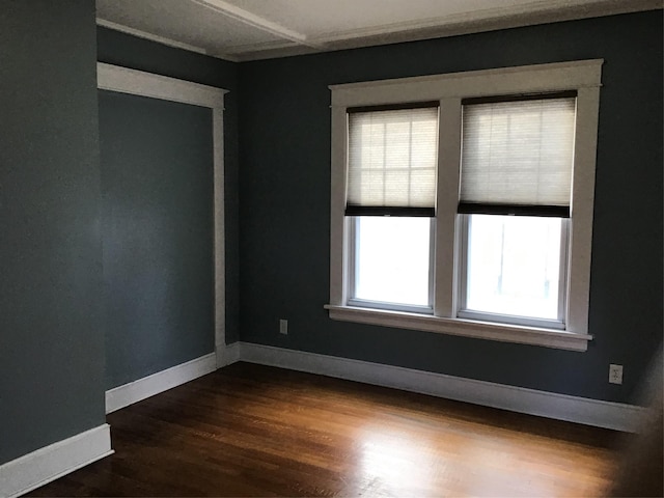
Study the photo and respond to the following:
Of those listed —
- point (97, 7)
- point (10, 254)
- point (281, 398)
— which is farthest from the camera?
point (281, 398)

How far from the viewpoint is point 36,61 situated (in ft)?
9.58

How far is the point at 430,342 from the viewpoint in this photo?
4.38 m

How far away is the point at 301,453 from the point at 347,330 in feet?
4.57

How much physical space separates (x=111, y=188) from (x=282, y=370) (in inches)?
77.0

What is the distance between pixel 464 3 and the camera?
140 inches

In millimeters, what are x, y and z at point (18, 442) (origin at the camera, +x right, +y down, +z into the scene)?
(-1501, 925, 2959)

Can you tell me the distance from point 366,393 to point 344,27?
8.25 feet

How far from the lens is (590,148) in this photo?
3.73 metres

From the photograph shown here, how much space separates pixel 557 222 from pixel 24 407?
321 cm

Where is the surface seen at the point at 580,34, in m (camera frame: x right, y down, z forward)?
(1.50, -1.29, 3.73)

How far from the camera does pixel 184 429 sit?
3775 mm

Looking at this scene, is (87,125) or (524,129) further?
(524,129)

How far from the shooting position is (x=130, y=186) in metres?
4.10

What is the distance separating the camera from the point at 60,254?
3092 millimetres

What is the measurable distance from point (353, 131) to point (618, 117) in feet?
5.81

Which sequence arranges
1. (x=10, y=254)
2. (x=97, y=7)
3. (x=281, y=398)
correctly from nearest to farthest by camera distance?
(x=10, y=254) < (x=97, y=7) < (x=281, y=398)

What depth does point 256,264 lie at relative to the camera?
200 inches

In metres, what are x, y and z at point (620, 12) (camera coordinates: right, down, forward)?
(1.68, -1.37, 3.60)

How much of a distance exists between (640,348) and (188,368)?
3105mm

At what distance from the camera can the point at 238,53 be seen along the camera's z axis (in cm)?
471

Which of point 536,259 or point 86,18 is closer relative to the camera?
point 86,18

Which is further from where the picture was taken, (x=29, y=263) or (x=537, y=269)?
(x=537, y=269)
